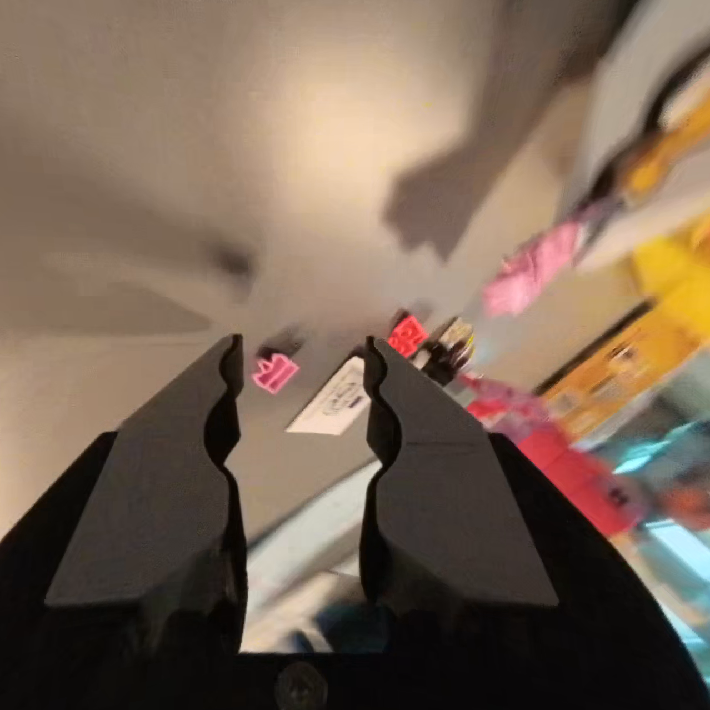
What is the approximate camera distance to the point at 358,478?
1.134 feet

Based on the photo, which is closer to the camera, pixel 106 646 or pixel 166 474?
pixel 106 646

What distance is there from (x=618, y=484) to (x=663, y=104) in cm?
15.3

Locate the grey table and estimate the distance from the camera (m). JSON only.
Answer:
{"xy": [61, 136], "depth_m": 0.089}

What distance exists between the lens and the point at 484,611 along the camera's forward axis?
0.063 metres

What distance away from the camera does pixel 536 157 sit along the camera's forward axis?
0.667ft

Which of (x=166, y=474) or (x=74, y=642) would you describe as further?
(x=166, y=474)

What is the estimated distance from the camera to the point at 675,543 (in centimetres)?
506.7

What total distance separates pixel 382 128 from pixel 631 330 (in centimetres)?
45.6

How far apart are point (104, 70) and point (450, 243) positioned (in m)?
0.152

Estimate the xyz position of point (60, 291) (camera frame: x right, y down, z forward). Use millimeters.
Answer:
(-77, -16, 109)

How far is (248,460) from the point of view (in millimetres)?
227

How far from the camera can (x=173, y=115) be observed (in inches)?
3.95

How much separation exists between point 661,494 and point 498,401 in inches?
171.55

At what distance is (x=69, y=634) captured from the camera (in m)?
0.053

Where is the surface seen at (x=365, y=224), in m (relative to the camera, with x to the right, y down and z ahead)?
(0.002, -0.046, 0.165)

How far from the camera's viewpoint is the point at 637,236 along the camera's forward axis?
0.575 feet
